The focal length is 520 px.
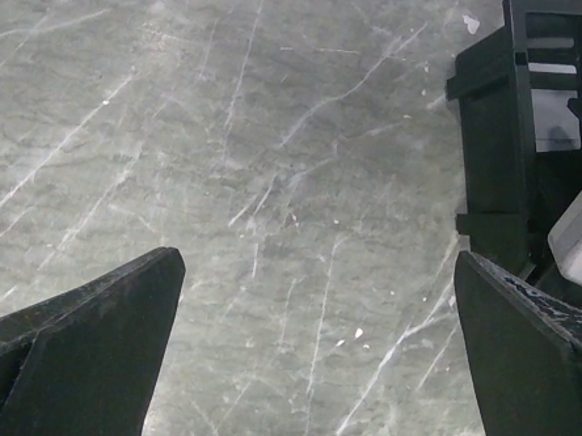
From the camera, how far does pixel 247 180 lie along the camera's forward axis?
0.313 m

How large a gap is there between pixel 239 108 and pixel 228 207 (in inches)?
2.38

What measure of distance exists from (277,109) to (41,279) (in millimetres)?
164

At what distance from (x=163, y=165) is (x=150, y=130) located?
2.2 cm

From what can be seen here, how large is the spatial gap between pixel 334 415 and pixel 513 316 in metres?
0.242

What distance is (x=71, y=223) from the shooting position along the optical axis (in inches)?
11.68

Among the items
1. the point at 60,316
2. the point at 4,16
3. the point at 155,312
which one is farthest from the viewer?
the point at 4,16

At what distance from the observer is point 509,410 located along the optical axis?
0.108 metres

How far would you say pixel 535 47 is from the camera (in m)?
0.306

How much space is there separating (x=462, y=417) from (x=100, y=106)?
29.9cm

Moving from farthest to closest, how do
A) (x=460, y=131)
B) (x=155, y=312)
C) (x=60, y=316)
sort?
(x=460, y=131) → (x=155, y=312) → (x=60, y=316)

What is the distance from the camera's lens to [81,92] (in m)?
0.297

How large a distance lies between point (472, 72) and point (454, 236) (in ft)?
0.351

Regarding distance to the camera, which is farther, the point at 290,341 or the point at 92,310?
the point at 290,341

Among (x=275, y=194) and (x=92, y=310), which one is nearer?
(x=92, y=310)

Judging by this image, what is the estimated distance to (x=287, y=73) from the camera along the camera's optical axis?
317 millimetres

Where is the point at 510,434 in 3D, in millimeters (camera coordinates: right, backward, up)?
(47, -107, -46)

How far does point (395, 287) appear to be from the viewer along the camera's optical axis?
329 mm

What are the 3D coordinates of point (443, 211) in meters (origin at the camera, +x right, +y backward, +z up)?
(0.102, -0.335, 0.004)

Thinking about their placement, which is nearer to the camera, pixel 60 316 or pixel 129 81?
pixel 60 316

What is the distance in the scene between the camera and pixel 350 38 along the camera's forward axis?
32.4 cm

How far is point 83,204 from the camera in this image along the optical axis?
0.976 ft

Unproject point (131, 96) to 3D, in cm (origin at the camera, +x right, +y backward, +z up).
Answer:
(-9.1, -30.2, 7.0)
